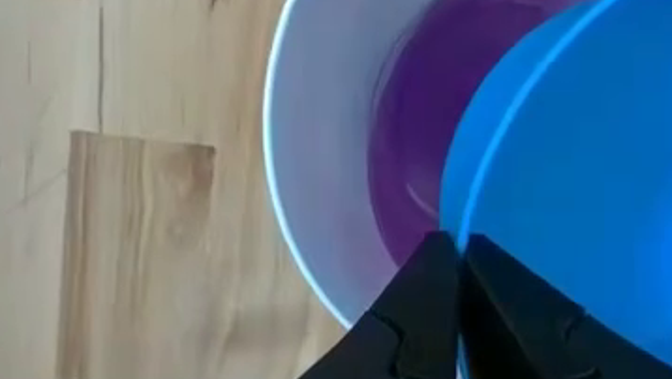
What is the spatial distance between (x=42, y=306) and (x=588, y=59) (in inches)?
7.16

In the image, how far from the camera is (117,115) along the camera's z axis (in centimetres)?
19.5

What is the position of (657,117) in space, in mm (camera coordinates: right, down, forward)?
(72, -16, 129)

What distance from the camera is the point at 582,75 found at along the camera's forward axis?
0.395ft

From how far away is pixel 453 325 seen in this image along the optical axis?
0.232ft

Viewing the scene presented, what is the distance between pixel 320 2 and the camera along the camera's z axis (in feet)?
0.465

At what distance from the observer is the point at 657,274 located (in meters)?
0.141

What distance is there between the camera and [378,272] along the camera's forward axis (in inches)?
6.91

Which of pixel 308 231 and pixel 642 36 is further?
pixel 308 231

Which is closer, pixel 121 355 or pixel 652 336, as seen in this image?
pixel 652 336

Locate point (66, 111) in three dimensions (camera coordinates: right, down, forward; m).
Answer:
(-0.081, -0.024, 0.193)

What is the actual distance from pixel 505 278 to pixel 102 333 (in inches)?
6.60

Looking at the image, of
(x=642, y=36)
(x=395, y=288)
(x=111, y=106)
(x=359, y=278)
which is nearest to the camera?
(x=395, y=288)

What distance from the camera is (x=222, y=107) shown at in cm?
20.0

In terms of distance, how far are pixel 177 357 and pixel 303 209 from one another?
0.095m

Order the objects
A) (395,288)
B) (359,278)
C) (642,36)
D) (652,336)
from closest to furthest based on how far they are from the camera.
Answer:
(395,288), (642,36), (652,336), (359,278)

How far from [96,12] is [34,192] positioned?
0.059 metres

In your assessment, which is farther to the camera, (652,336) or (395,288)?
(652,336)

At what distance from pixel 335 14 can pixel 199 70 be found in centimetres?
6.6

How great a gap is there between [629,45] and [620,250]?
48 millimetres

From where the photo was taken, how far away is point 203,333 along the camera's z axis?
0.219 m

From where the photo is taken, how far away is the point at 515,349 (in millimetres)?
66

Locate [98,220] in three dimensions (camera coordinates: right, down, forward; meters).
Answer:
(-0.075, 0.010, 0.203)
